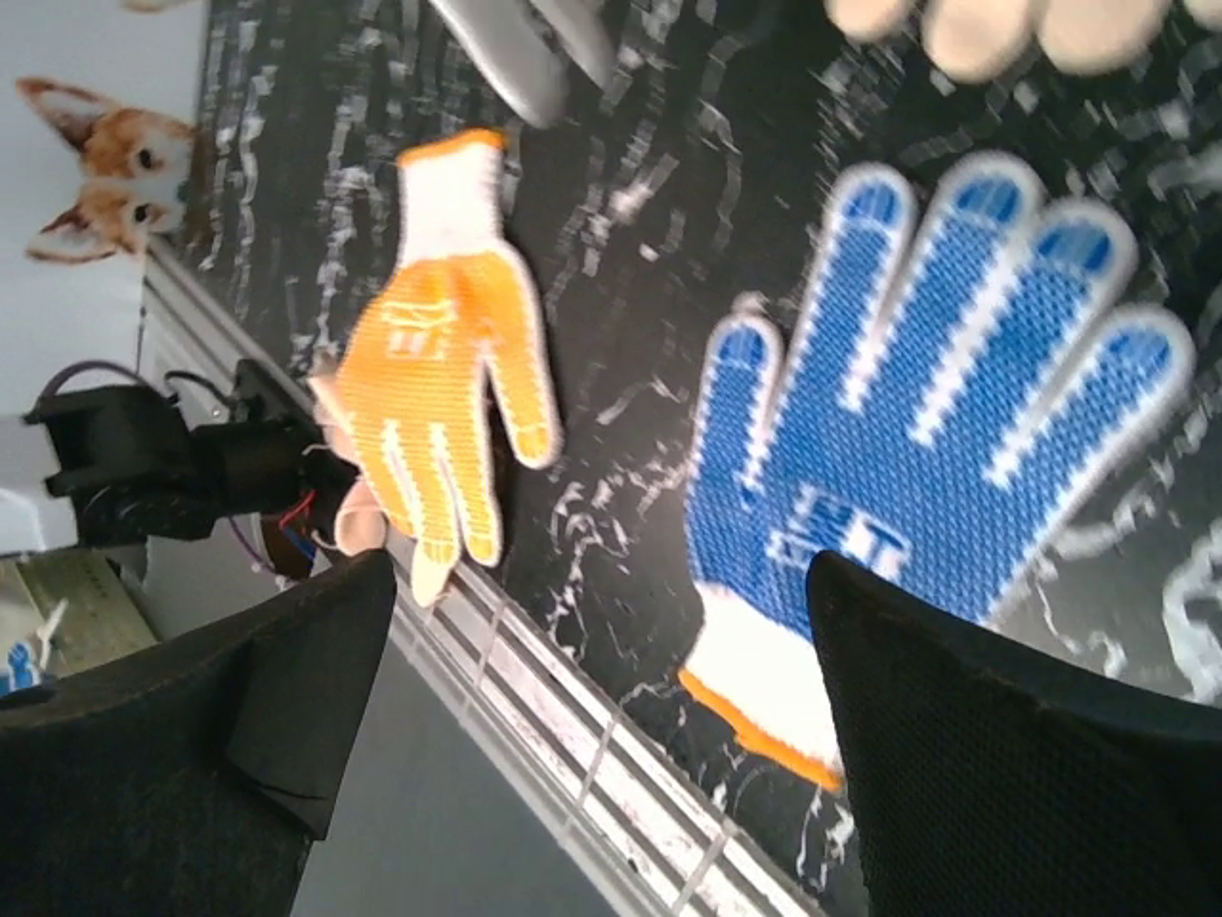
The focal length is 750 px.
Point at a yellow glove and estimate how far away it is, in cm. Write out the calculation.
Pixel: (451, 323)
Endpoints: (402, 155), (478, 560)
Span in the image = √((478 − 402)² + (560 − 155)²) = 412 px
Actual span ≈ 22.4 cm
Distance from the camera = focal length × actual span / span in the image = 750 × 22.4 / 412 = 40.8 cm
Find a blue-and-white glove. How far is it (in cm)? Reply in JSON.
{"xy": [965, 381], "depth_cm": 24.0}
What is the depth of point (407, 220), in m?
0.407
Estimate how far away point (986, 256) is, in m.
0.232
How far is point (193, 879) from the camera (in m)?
0.077
